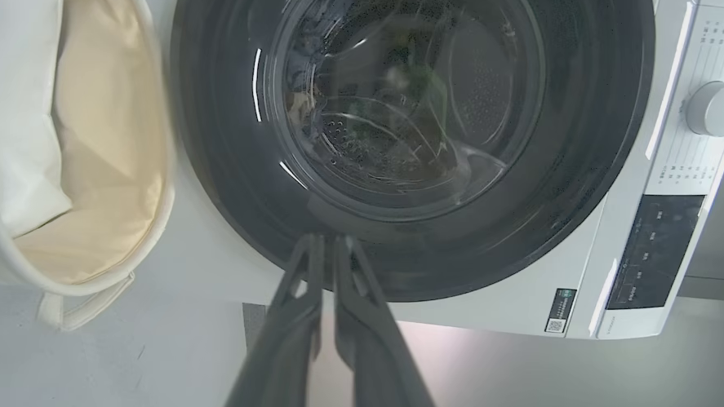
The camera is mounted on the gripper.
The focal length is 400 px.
What depth would a depth sensor at the camera report for the spot at pixel (x=6, y=298), in mm? Roughly is fine. Tell me briefly. About 499 mm.
What depth would a depth sensor at the camera report for the spot at pixel (x=658, y=269), in mm? Roughly is fine. Tell me briefly. About 490 mm.
What depth would a depth sensor at the camera report for the spot at pixel (x=204, y=374), in mm? Roughly is fine. Tell me briefly. About 1151 mm.
What depth would a depth sensor at the camera report for the spot at pixel (x=455, y=227), in mm? Roughly is fine. Tell me briefly. About 464 mm.
What depth would a depth sensor at the camera report for the spot at pixel (x=707, y=52), in mm? Roughly is fine. Tell me briefly. About 396 mm.
What depth would a depth sensor at the camera report for the spot at pixel (x=655, y=209), in mm? Roughly is fine. Tell me briefly. About 463 mm.
